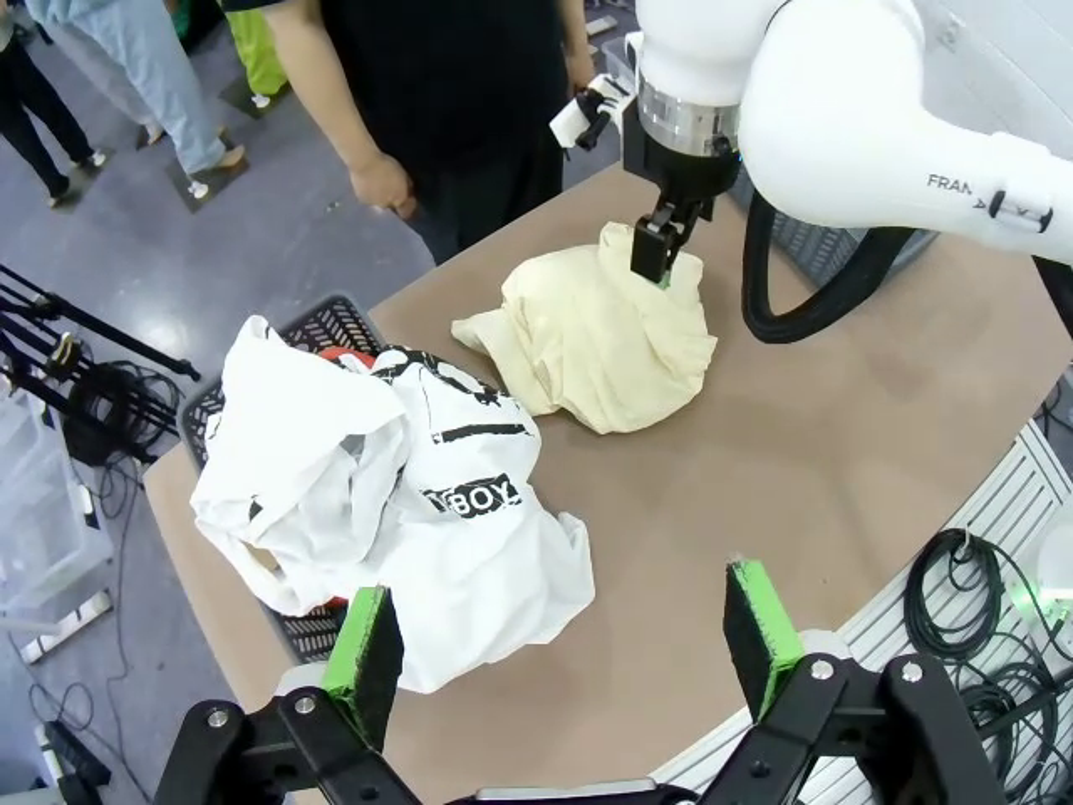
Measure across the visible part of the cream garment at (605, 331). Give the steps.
Actual size ≈ 21.1 cm
Opposite edges: (541, 257), (674, 410)
Size in pixels = √((674 − 541)² + (410 − 257)²) = 203 px
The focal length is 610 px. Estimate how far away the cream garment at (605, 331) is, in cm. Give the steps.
Depth = focal length × actual size ÷ size in pixels = 610 × 21.1 ÷ 203 = 63.4 cm
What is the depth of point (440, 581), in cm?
44.0
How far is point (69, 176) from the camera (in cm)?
211.8
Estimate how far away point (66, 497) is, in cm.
154.2
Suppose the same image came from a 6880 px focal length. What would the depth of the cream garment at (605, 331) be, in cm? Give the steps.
Depth = focal length × actual size ÷ size in pixels = 6880 × 21.1 ÷ 203 = 715.1 cm
